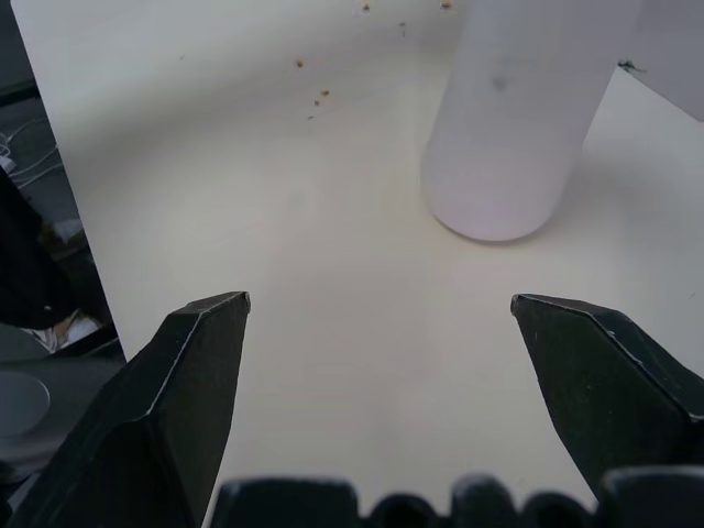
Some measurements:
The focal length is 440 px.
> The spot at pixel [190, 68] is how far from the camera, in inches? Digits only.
13.1
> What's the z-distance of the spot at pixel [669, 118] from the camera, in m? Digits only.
0.305
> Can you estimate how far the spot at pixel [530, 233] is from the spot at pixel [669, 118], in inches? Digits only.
6.1
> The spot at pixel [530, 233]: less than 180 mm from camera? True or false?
false
